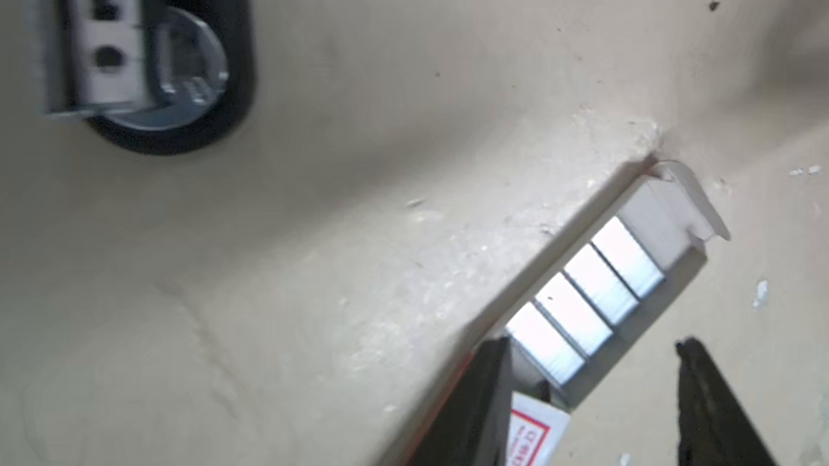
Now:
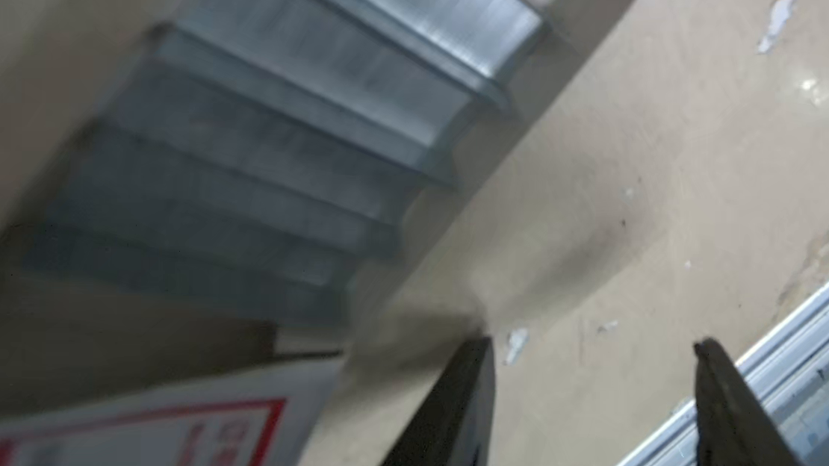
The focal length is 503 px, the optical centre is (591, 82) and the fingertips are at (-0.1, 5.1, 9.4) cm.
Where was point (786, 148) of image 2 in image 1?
[775, 369]
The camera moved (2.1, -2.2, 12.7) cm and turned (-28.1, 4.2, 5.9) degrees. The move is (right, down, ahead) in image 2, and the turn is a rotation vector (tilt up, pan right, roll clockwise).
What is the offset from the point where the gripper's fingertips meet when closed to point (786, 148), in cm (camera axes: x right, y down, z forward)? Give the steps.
Match in image 1: (775, 369)
Lens distortion: small, but non-square pixels can throw off triangulation
Depth ≈ 11.6 cm
Right of the camera = (x − centre x) × depth ÷ focal length = (786 − 591) × 11.6 ÷ 503 = 4.5 cm
Down from the camera = (y − centre y) × depth ÷ focal length = (148 − 82) × 11.6 ÷ 503 = 1.5 cm
Offset = (right, down, depth) − fingertips = (4.5, 1.5, 11.6) − (-0.1, 5.1, 9.4) = (4.6, -3.6, 2.2) cm
Would the fingertips close on that exact spot? no
